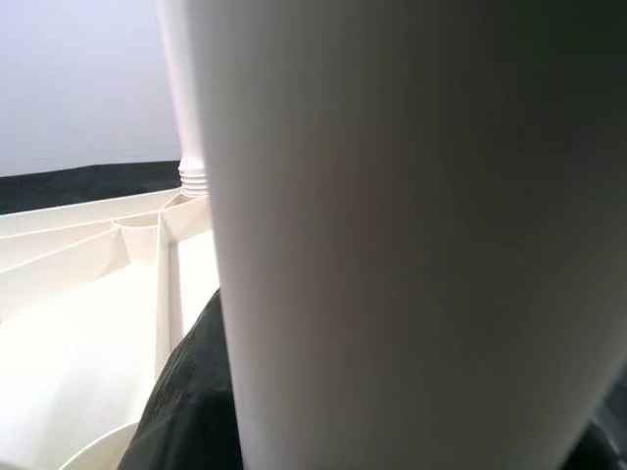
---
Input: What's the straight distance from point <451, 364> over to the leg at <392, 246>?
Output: 2.6 cm
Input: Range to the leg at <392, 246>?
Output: 6.4 cm
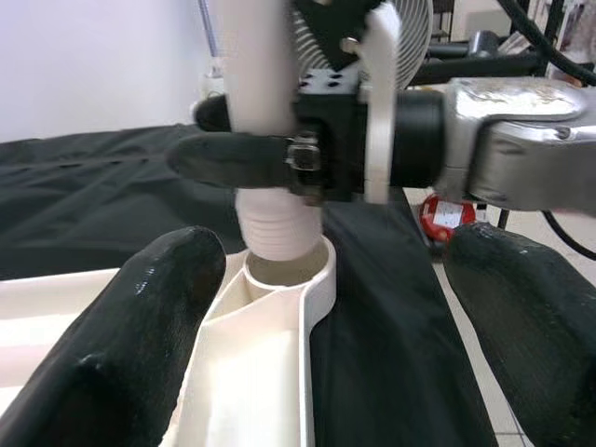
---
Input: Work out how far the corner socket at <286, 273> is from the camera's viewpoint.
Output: 20.0 cm
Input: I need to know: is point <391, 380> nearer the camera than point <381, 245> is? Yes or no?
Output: yes
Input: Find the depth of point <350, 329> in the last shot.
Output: 20.2 cm
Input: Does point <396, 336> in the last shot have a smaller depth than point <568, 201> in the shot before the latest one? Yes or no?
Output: no
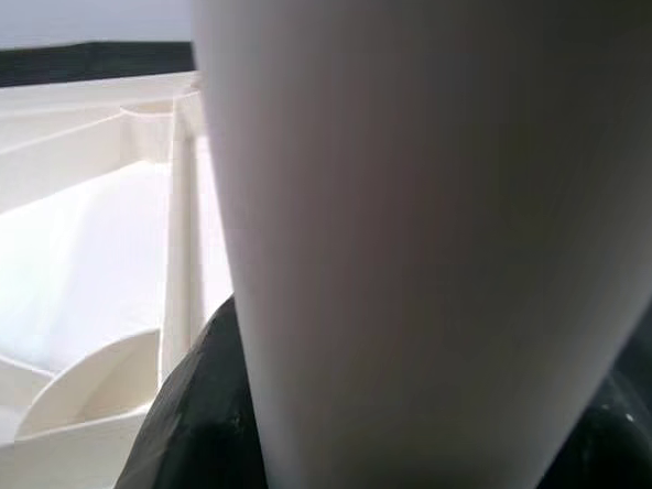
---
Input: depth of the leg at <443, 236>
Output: 4.6 cm
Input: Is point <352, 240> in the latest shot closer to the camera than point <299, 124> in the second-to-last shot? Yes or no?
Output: yes
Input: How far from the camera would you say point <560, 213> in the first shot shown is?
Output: 6.1 cm
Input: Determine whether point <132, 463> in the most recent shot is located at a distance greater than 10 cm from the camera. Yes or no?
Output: no
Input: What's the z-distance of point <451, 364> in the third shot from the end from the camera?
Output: 7.1 cm
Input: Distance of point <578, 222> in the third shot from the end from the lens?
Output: 6.2 cm
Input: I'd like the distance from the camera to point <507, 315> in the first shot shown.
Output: 6.7 cm
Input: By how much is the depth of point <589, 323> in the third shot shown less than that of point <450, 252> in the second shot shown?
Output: 3.9 cm
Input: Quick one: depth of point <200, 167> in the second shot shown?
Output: 16.2 cm
